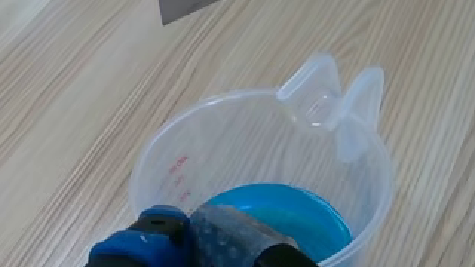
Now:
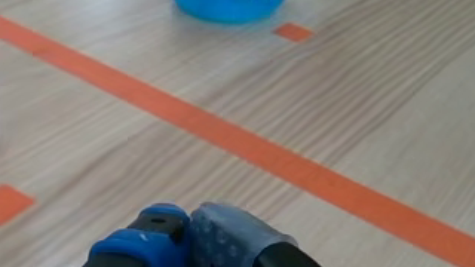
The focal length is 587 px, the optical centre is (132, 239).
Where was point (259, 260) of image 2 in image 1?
on the gripper
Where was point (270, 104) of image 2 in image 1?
out of view
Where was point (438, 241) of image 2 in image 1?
out of view
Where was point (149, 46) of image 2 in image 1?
out of view
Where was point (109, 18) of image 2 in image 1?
out of view
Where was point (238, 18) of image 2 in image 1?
out of view
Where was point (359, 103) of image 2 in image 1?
out of view
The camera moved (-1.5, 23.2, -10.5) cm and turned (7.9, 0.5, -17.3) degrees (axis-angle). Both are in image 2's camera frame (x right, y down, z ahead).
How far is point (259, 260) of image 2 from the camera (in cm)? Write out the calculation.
In image 1: it moves with the camera, so can't triangulate
Estimated depth ≈ 11.7 cm
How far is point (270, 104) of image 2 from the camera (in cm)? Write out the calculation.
In image 1: out of view, so can't triangulate
Estimated depth ≈ 29.0 cm
